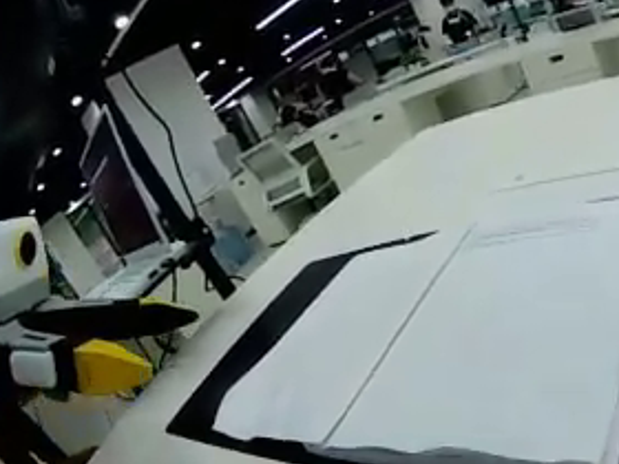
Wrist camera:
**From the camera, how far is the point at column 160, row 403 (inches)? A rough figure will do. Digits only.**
23

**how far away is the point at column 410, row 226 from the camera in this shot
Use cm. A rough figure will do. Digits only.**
60

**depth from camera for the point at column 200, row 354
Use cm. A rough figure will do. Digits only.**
64

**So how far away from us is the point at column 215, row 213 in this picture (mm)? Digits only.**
4524

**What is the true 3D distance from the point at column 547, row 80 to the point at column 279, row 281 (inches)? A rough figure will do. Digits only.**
81

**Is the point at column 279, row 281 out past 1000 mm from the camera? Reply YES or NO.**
NO.

